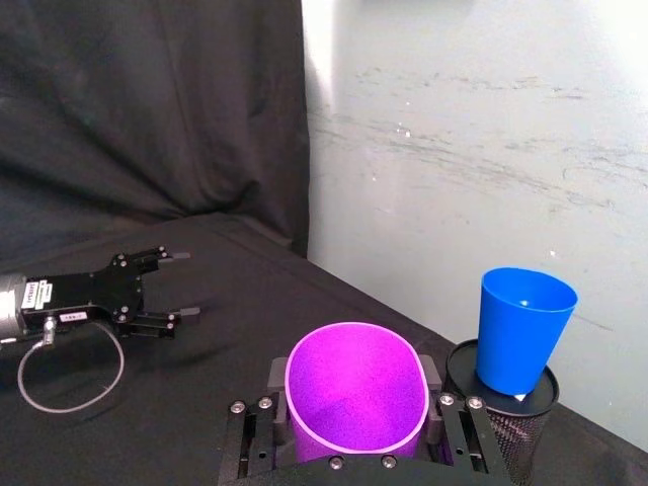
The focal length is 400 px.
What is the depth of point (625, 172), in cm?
53.3
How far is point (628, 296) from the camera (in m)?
0.570
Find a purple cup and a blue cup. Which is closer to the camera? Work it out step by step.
Purple cup: pixel (356, 387), depth ≈ 16.9 cm
Blue cup: pixel (511, 289), depth ≈ 31.7 cm
Comparison: 16.9 < 31.7
Closer to the camera: purple cup
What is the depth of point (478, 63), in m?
0.649
